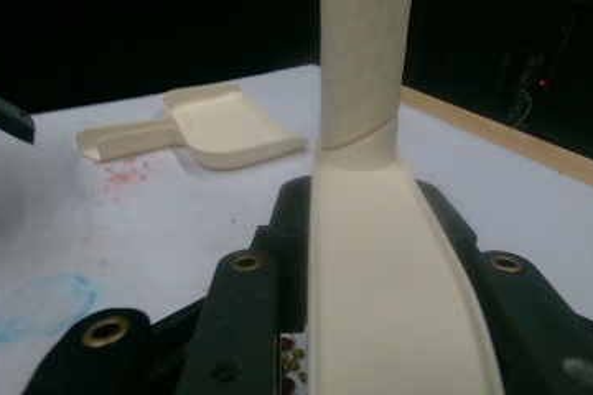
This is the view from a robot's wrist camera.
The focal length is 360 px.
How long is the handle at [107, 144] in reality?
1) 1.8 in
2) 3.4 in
2
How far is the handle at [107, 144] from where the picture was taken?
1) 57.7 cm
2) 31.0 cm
2
